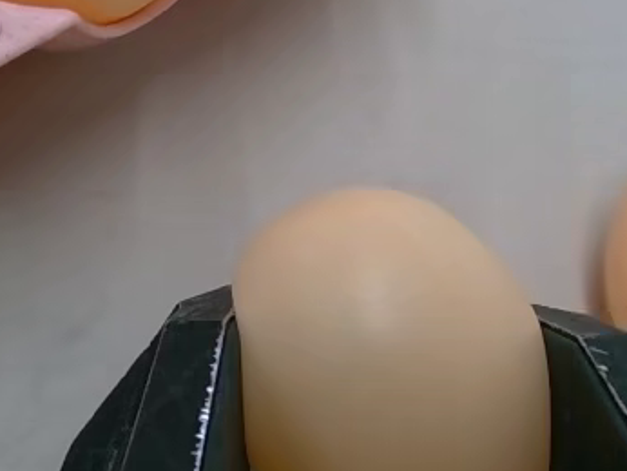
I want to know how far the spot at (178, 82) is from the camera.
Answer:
Approx. 12.4 centimetres.
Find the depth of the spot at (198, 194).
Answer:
Approx. 11.7 centimetres.
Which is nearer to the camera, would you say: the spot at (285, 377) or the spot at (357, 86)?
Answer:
The spot at (285, 377).
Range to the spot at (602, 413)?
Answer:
Approx. 6.9 centimetres.
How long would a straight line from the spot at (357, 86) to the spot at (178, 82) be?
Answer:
Approx. 3.3 centimetres.
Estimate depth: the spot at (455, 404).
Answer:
Approx. 7.4 centimetres.
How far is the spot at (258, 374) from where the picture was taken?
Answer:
Approx. 8.0 centimetres.
